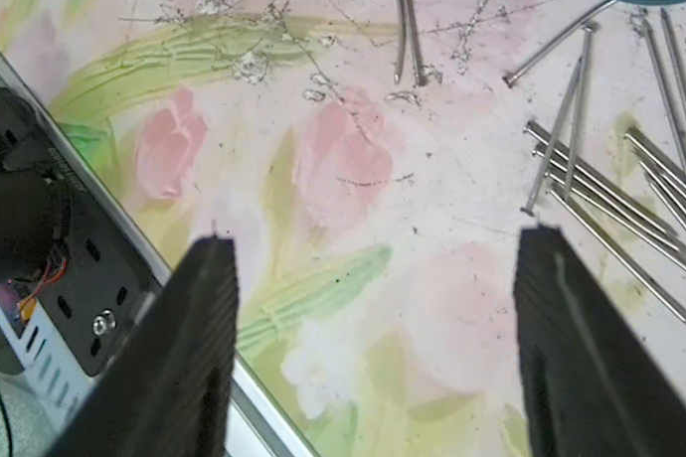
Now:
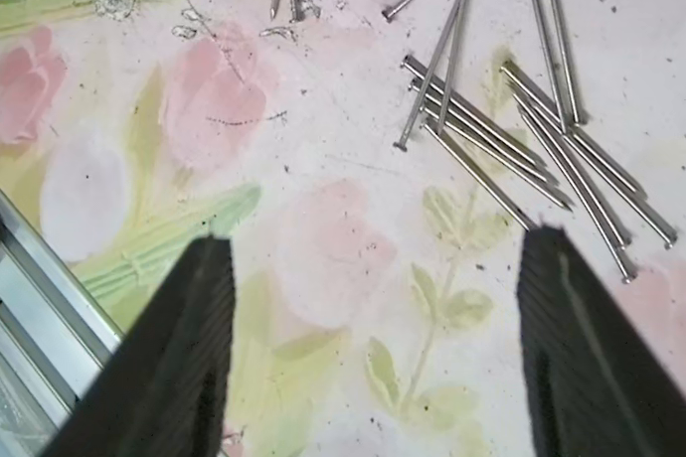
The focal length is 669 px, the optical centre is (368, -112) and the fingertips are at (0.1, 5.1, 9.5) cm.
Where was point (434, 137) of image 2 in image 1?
[561, 203]
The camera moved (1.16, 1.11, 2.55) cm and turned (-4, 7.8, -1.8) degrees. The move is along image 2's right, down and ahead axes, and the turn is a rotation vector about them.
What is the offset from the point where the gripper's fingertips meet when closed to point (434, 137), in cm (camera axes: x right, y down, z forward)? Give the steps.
Match in image 1: (561, 203)
Lens distortion: small
Corrected for the turn = (561, 203) rotated by (4, -7.8, 1.8) degrees = (453, 144)
Disparity in x = 453 - 434 = 19 px
Pixels from centre = 453 - 368 = 85 px
Depth = (focal length * move right - pixels from centre * move ahead) / disparity = (669 * 1.16 - 85 * 2.55) / 19 = (776.04 - 216.75) / 19 = 559.29 / 19 = 29.4 cm
Right of the camera ~ 2.9 cm
Down from the camera ~ 10.2 cm
From the fingertips = (right, down, depth) - fingertips = (2.9, 10.2, 29.4) - (0.1, 5.1, 9.5) = (2.8, 5.1, 19.9) cm
Would closing now pinch that exact spot? no
